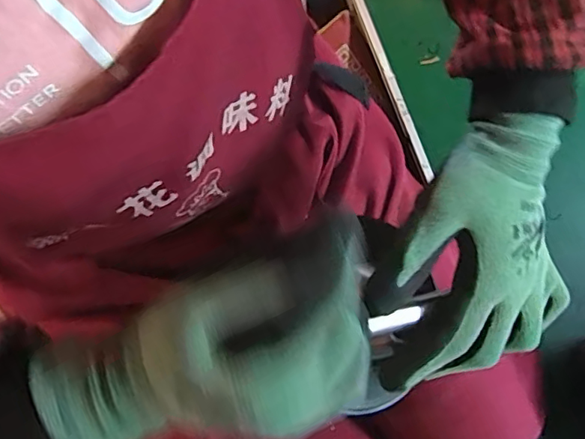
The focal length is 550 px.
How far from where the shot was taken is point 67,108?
22.0 centimetres

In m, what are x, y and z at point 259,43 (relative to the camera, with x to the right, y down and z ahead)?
(-0.017, -0.097, 0.296)

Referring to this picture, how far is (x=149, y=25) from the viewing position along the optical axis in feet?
0.73

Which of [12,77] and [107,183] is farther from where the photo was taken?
[107,183]

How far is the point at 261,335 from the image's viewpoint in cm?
21.9

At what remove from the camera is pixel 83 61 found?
0.21 metres

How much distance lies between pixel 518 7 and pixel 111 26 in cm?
21.5

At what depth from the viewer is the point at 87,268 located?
441mm

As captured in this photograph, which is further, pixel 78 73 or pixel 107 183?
pixel 107 183

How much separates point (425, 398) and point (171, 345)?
0.28 metres

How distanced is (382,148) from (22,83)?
15.00 inches

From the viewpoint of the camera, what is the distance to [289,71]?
1.118ft

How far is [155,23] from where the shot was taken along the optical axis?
222mm

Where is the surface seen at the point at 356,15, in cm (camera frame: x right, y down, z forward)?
(8.2, -26.1, 67.4)

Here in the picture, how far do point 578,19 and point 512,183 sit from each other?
0.311 ft

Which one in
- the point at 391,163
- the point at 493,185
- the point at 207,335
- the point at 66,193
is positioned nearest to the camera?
the point at 207,335

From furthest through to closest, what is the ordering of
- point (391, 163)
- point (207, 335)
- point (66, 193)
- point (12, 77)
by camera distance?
point (391, 163) > point (66, 193) > point (207, 335) > point (12, 77)

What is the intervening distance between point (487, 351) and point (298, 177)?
0.722 feet

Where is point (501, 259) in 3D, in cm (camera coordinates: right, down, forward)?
(11.5, 2.1, 29.3)

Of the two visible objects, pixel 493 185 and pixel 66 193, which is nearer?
pixel 66 193

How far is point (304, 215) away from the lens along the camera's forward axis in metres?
0.48

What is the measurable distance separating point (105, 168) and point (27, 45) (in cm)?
7.6

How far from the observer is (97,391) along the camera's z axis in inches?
9.93
